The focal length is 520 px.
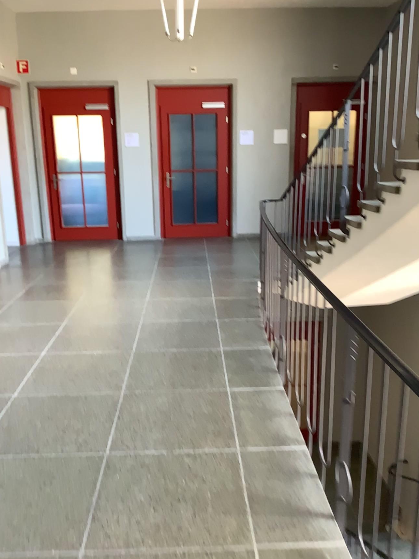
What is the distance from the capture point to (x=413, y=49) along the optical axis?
2.92 m

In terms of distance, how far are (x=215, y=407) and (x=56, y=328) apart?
1.91 meters

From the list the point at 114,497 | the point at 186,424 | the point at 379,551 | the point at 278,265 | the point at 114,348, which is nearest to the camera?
the point at 379,551

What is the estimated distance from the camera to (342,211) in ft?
14.5

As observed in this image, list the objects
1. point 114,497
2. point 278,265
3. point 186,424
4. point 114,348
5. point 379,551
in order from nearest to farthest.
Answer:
point 379,551 → point 114,497 → point 186,424 → point 278,265 → point 114,348

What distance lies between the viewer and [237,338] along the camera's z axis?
14.2 feet

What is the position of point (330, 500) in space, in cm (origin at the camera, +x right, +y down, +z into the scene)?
(54, 99, 237)

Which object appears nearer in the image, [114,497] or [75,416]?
[114,497]

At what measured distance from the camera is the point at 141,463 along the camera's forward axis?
265cm

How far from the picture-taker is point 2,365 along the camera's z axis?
12.4 ft

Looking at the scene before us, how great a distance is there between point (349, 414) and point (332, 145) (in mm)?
3007

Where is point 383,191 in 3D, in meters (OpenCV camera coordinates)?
(1.18, -0.60, 3.53)

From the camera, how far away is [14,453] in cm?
273

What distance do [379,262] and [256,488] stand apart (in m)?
2.33

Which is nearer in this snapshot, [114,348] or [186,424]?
[186,424]

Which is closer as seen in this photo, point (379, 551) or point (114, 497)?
point (379, 551)

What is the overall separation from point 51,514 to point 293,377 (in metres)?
1.58

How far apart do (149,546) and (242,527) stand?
39 cm

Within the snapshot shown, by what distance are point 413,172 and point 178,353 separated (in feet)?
6.86

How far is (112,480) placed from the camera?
2525 mm

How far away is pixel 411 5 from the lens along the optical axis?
2.97 meters

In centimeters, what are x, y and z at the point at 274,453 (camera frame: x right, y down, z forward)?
(33, 90, 274)

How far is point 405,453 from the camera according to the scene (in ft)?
5.20
